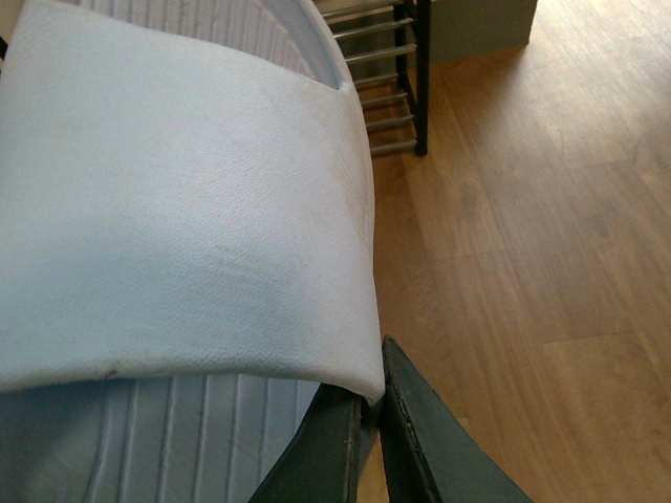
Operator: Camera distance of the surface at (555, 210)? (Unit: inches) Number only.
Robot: 24.1
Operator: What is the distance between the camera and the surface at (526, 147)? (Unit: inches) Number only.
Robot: 26.9
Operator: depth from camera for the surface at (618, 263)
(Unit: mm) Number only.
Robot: 555
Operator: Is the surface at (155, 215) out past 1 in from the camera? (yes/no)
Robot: Yes
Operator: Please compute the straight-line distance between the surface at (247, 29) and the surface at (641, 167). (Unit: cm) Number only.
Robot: 71.7
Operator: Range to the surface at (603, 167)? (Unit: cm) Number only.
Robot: 64.0
